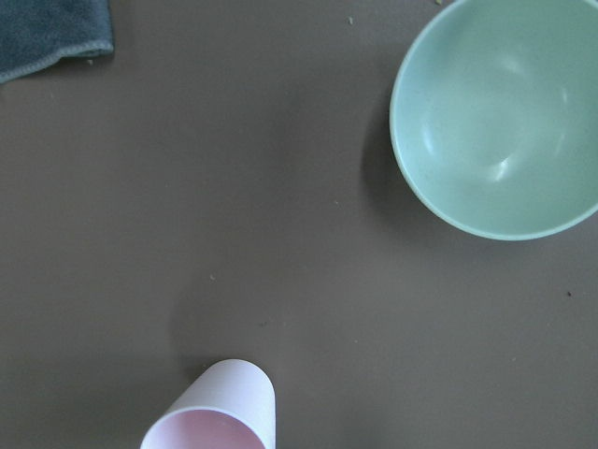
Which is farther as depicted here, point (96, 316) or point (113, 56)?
point (96, 316)

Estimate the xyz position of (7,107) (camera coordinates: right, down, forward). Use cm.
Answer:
(-20.8, -8.2, 30.6)

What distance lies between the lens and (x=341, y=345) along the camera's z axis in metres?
0.310

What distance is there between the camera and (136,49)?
29.4 cm

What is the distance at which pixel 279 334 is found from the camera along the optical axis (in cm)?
31.2

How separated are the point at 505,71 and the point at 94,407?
373 millimetres

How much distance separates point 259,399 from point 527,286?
195 mm

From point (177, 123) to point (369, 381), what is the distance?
8.93 inches

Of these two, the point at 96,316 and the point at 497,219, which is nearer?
the point at 497,219

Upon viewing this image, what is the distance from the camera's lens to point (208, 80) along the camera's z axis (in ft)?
0.963

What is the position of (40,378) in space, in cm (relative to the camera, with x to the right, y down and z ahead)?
(-19.9, 11.9, 33.0)

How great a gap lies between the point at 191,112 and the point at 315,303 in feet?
0.520

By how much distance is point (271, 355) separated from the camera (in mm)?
314

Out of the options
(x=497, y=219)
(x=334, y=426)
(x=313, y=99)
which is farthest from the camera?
(x=334, y=426)

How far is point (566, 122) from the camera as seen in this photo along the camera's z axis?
260mm

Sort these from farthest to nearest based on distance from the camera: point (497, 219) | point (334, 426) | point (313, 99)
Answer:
point (334, 426)
point (313, 99)
point (497, 219)

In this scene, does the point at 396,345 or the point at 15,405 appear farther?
the point at 15,405

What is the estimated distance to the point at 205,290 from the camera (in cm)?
31.2

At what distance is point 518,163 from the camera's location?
274 mm

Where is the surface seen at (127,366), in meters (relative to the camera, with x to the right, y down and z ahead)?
(-0.129, 0.107, 0.323)

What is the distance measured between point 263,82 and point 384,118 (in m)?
0.084

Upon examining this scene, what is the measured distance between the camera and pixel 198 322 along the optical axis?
31.5cm

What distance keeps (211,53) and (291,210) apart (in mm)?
118
